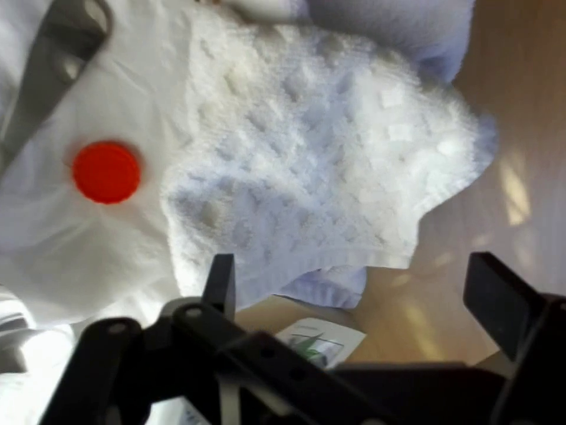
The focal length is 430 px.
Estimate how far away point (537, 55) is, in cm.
26.6
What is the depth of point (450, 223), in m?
0.310
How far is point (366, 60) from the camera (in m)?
0.174
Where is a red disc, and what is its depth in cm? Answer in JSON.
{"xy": [106, 173], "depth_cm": 22.5}
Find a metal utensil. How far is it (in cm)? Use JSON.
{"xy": [48, 82], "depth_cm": 20.1}
